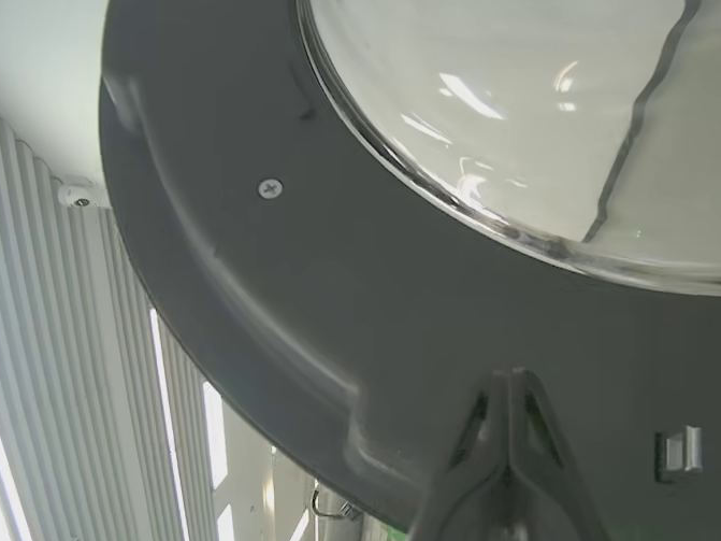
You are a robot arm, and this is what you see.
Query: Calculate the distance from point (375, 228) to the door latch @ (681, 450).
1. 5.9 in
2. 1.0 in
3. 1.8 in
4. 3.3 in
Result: 4. 3.3 in
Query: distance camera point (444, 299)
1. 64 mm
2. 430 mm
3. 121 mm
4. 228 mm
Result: 3. 121 mm
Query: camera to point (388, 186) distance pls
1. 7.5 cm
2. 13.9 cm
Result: 2. 13.9 cm
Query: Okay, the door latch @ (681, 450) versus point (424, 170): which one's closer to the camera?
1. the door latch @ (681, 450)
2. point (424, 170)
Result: 1. the door latch @ (681, 450)
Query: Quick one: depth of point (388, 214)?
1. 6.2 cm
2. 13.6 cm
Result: 2. 13.6 cm
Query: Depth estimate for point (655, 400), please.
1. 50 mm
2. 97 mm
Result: 2. 97 mm
